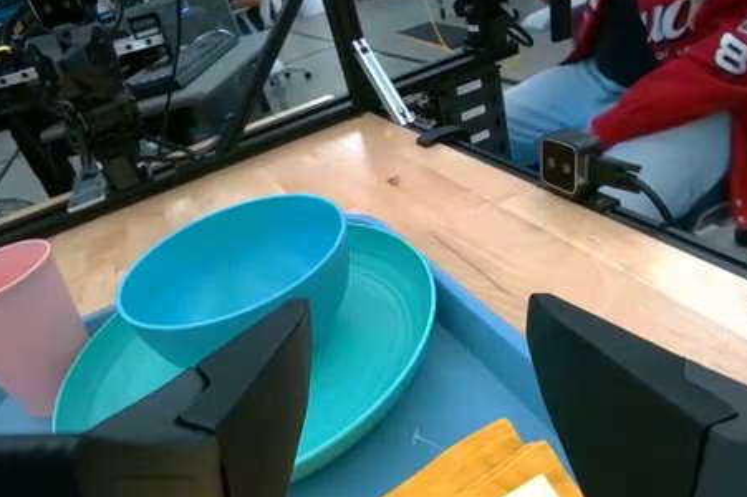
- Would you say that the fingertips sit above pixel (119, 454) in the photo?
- yes
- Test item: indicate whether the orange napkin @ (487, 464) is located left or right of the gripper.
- right
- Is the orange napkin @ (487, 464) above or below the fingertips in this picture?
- below
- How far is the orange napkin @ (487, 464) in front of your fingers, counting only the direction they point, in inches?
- approximately 3.6 in
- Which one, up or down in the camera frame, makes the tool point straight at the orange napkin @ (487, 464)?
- down
